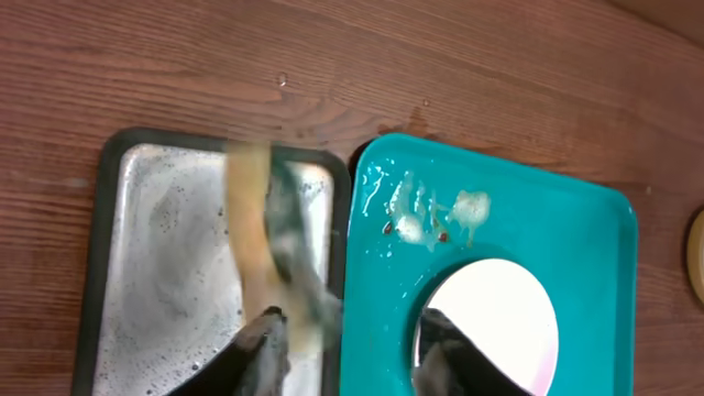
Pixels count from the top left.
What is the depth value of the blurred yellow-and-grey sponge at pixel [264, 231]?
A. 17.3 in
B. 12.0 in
B
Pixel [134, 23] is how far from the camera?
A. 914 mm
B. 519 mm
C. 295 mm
C
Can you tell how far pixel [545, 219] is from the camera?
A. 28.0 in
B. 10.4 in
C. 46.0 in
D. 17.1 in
D
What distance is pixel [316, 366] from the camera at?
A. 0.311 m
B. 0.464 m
A
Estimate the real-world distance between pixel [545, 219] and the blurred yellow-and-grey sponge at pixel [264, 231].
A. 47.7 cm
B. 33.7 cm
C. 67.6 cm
B
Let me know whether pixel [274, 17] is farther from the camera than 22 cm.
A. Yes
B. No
A
